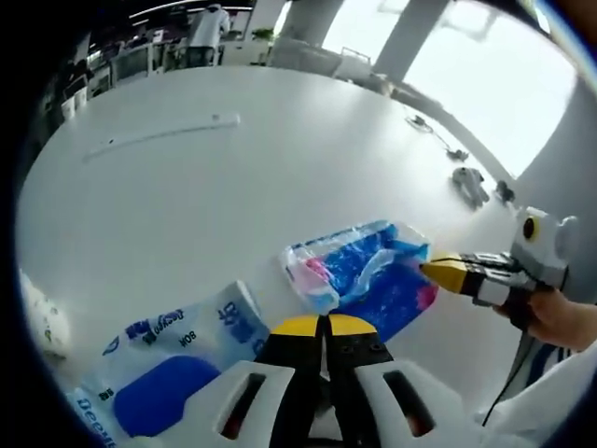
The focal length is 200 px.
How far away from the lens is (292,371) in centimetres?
5.9

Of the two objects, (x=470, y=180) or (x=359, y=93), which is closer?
(x=470, y=180)

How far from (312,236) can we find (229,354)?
124 millimetres

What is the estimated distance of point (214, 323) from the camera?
4.26 inches

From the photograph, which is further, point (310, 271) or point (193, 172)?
point (193, 172)

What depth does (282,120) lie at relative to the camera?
1.003 ft

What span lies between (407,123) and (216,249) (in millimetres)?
776

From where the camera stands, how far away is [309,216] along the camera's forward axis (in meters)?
0.199

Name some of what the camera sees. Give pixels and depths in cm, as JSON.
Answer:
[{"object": "desk", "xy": [187, 205], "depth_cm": 15.8}]

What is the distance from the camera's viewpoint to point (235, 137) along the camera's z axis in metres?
0.239

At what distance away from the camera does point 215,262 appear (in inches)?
5.53

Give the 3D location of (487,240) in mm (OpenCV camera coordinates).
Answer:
(396, 23, 335)

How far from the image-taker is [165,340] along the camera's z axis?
0.282 ft

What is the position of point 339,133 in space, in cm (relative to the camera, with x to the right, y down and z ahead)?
(4.0, -18.0, 33.9)

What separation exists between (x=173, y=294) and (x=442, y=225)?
1.184 feet

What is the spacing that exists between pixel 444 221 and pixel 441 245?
0.068 m

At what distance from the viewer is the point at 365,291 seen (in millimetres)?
146

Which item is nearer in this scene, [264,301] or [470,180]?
[264,301]
